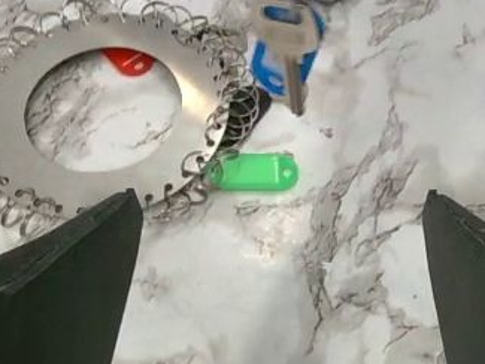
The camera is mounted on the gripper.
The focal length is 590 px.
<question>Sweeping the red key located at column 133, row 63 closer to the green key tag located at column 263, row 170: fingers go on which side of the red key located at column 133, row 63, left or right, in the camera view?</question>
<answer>left</answer>
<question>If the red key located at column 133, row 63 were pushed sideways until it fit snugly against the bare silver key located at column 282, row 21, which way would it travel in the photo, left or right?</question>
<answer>right</answer>
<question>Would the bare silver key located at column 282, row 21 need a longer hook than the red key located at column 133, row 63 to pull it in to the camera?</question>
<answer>no</answer>
